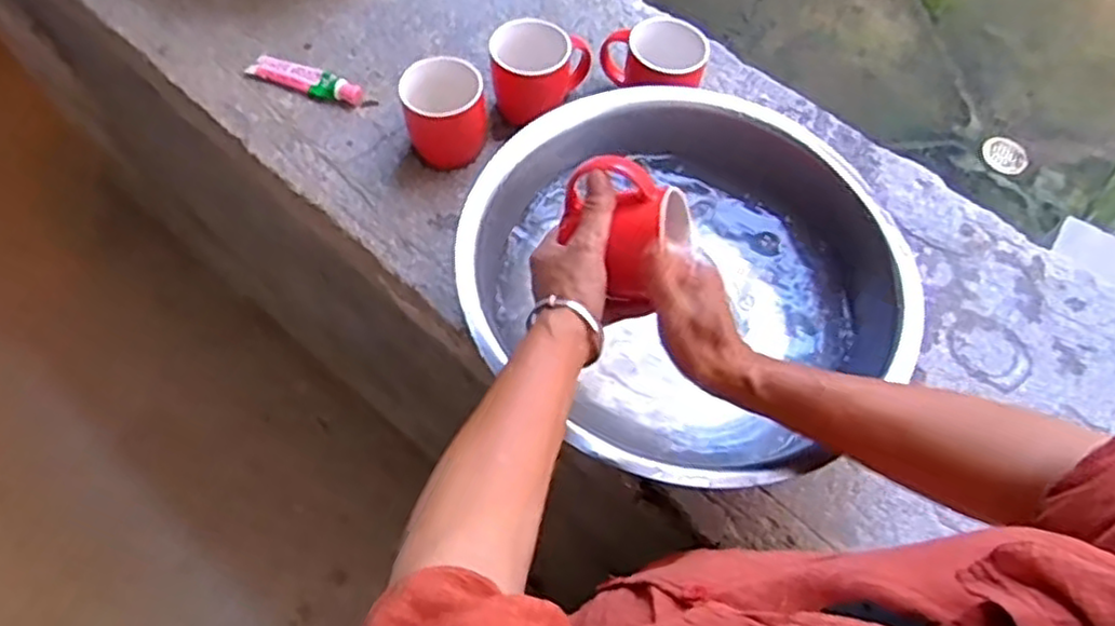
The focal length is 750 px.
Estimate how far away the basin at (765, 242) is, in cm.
62.5
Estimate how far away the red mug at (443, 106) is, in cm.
73.3
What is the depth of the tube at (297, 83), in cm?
80.0
